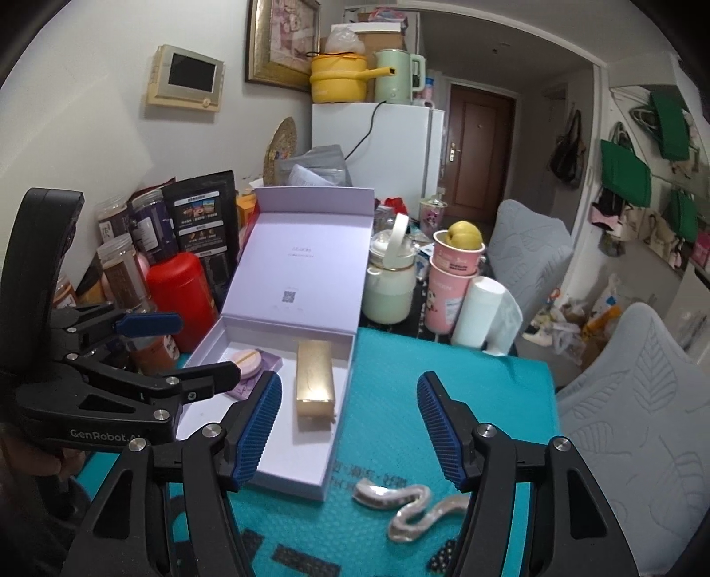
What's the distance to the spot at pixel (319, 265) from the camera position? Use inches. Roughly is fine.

17

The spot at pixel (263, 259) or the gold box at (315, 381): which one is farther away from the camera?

spot at pixel (263, 259)

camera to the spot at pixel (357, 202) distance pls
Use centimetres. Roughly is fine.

46

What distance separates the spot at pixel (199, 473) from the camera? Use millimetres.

56

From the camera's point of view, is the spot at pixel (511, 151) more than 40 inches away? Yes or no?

Yes

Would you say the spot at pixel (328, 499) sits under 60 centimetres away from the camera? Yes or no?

Yes

